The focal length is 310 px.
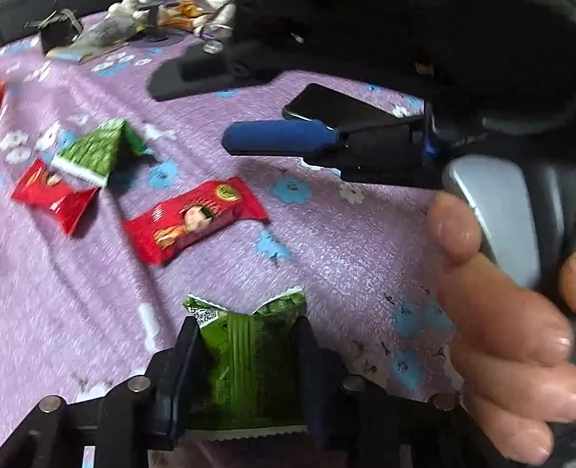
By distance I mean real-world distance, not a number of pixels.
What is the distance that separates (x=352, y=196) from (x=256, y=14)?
0.484 feet

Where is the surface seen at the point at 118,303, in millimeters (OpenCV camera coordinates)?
(-78, 32, 123)

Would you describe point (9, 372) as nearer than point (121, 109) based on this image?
Yes

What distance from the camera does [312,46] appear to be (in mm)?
76

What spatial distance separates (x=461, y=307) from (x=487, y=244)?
19 millimetres

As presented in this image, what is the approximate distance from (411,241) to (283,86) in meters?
0.201

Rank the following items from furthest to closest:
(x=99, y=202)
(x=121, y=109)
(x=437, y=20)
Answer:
(x=121, y=109)
(x=99, y=202)
(x=437, y=20)

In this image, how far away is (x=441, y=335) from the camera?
14.9 cm

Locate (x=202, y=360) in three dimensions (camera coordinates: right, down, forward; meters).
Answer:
(-0.028, 0.043, 0.094)

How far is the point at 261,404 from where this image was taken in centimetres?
9.0

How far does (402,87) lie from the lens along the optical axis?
3.20 inches

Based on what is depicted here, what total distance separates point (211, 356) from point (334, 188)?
0.141 metres

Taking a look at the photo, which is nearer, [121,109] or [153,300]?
[153,300]

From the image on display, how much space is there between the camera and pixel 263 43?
8.0 cm

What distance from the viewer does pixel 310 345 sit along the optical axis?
0.097 m

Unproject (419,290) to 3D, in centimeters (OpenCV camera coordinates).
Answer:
(7.7, 3.2, 16.5)

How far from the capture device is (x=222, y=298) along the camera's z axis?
0.137 meters

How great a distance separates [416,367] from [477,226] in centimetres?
9.3

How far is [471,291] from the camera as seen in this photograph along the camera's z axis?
0.072 metres

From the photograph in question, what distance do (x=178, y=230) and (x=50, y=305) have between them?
77 millimetres

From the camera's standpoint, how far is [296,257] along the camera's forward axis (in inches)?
6.33

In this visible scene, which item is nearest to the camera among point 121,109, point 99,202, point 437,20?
point 437,20

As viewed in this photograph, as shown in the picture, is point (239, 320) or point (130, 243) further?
point (130, 243)
